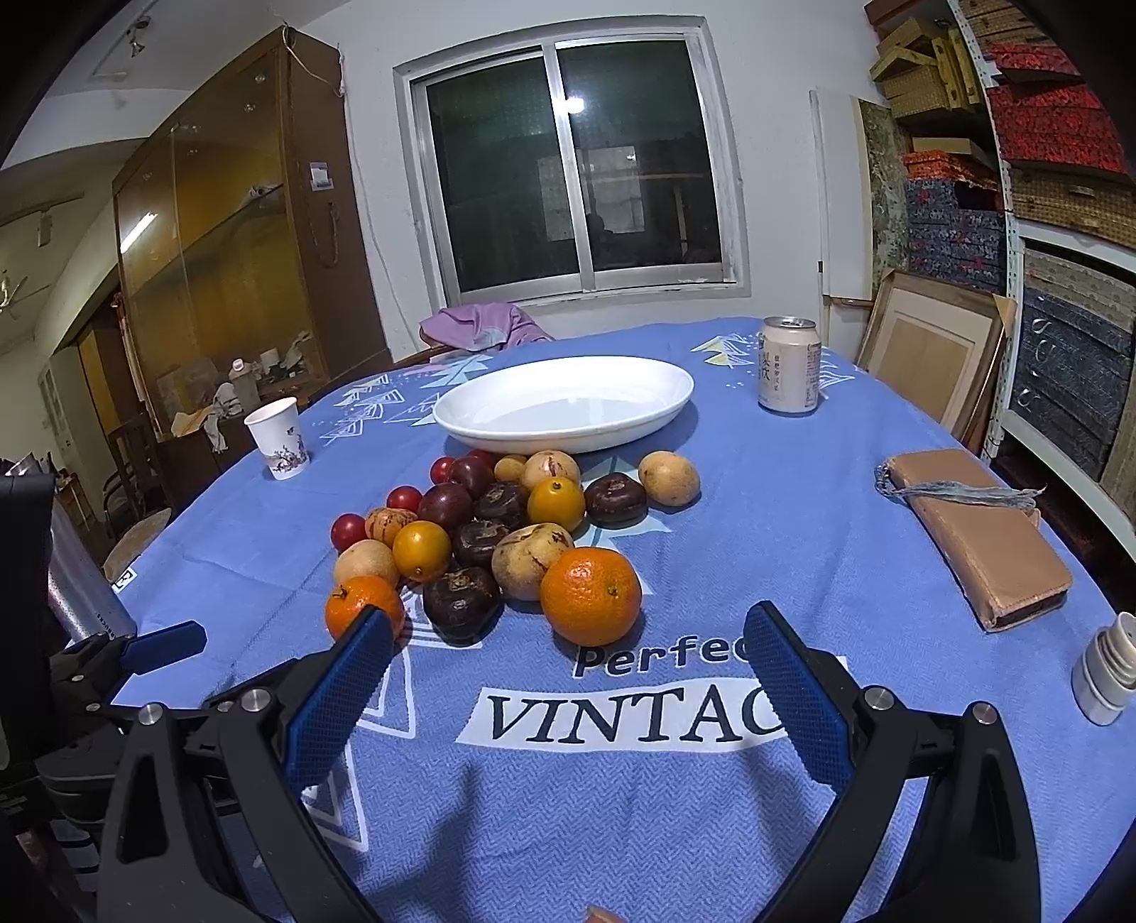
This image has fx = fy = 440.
how wide would u say the orange fruit @ [589, 591] is
Measure in metres. Format: JSON
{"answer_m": 0.046}

Let's figure out how wide the dark round fruit @ [613, 498] is. Measure in metres. Format: JSON
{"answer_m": 0.041}

Which would the camera see as farther away: the can @ [790, 341] or the paper cup @ [274, 424]? Format: JSON
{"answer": "paper cup"}

